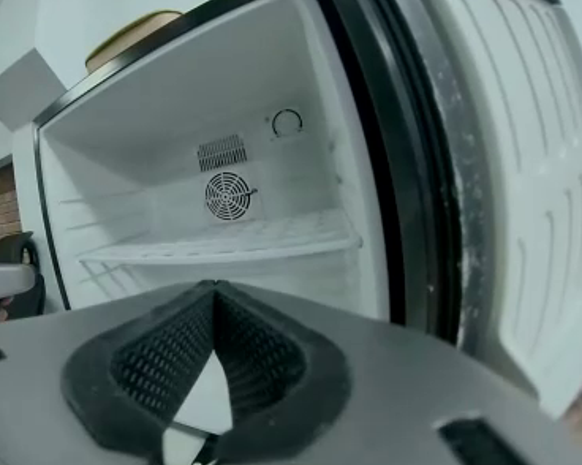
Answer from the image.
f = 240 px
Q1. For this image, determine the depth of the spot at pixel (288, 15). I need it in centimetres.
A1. Somewhere near 13.6 cm.

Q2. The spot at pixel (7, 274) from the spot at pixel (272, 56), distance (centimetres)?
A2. Approximately 30.2 cm.

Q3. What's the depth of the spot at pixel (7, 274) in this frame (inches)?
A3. I'd estimate 4.1 in.

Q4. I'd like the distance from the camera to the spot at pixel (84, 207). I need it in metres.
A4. Its depth is about 0.262 m.

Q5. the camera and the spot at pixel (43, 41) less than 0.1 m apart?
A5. Nope.

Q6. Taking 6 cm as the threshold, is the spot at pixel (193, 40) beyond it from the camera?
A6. Yep.

